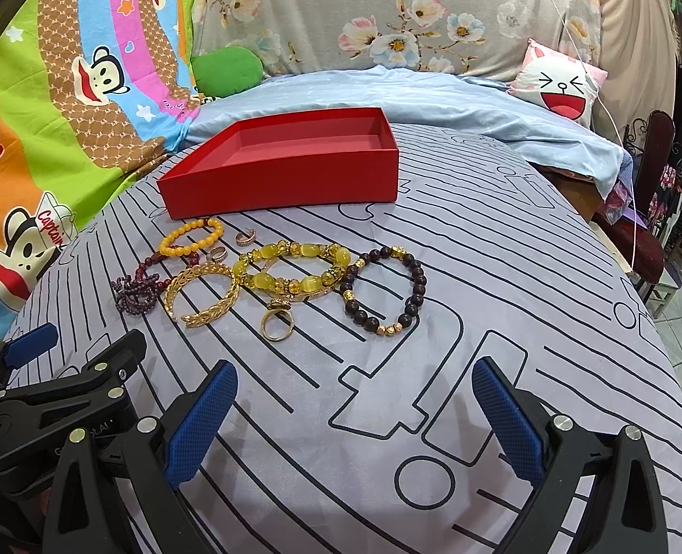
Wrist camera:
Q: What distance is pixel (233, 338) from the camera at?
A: 16.3 centimetres
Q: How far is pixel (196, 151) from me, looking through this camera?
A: 31.2 centimetres
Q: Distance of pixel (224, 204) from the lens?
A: 26.4 centimetres
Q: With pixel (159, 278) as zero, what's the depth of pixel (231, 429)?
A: -9.2 centimetres
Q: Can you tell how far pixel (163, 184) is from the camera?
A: 24.6 centimetres
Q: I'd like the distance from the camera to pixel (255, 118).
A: 41.8 centimetres
